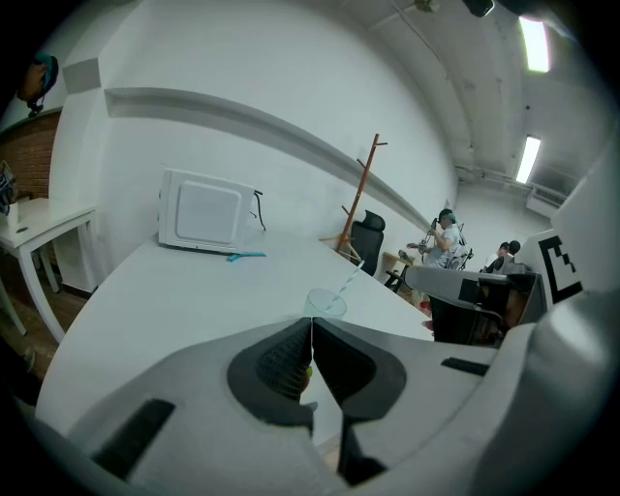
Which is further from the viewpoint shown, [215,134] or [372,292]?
[215,134]

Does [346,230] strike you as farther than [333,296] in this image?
Yes

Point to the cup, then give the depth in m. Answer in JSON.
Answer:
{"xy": [327, 303], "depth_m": 0.274}

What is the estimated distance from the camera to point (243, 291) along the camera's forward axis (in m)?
0.35

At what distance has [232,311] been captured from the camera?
272 mm

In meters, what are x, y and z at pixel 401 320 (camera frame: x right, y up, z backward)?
(0.310, -0.248, -0.420)

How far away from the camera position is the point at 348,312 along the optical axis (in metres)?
0.40

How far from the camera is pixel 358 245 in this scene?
4.544 ft

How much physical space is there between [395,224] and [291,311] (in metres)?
2.03

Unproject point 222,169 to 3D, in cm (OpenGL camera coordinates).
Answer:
(-56.3, 50.4, -78.9)

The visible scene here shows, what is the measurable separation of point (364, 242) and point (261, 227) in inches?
38.74

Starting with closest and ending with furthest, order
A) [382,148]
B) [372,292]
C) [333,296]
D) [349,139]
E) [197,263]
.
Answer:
[333,296]
[197,263]
[372,292]
[349,139]
[382,148]

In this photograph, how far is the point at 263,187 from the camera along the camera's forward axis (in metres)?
0.96

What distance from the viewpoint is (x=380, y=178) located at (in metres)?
1.27

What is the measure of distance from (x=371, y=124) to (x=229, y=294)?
1549mm

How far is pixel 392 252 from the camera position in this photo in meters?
2.10

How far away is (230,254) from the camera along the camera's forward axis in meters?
0.49

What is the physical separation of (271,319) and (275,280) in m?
0.16
